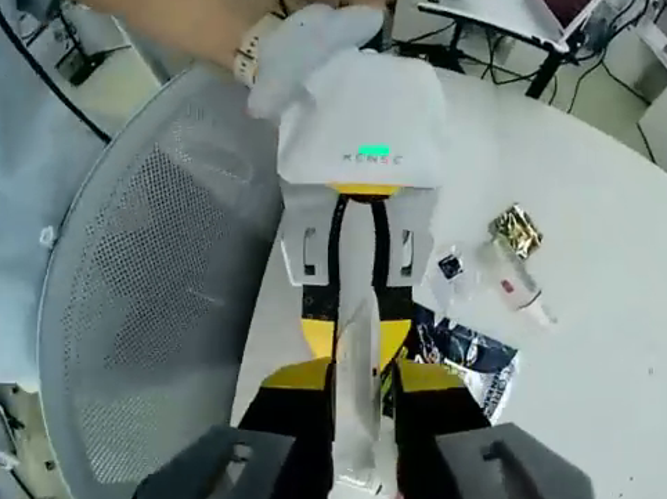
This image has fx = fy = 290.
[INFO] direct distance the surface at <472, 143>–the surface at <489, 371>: 11.7 in
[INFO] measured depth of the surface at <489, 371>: 9.9 in
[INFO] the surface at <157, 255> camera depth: 9.4 in
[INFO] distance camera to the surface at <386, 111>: 3.3 in
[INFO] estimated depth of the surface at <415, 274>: 6.4 in
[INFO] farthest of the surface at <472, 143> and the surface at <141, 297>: The surface at <472, 143>
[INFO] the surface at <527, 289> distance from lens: 9.9 in
